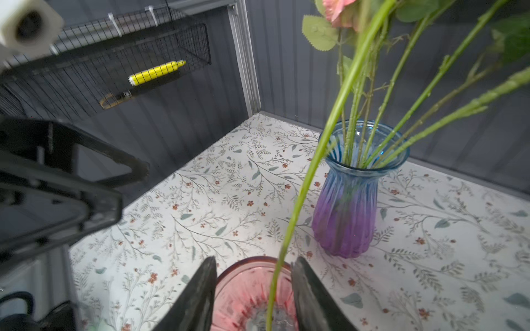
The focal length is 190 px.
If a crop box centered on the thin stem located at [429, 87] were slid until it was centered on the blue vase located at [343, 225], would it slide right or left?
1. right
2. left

2

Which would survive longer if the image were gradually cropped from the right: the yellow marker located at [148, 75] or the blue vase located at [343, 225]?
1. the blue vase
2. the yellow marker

2

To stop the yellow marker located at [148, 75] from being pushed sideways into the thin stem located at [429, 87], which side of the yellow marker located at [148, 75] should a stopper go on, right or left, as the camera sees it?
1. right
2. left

1

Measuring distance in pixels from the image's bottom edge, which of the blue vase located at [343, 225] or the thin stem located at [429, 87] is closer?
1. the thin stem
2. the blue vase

2

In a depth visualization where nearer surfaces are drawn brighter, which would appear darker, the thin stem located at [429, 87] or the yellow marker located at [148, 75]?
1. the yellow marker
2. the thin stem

1

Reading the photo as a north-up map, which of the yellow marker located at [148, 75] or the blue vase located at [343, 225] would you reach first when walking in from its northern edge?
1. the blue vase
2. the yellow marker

2

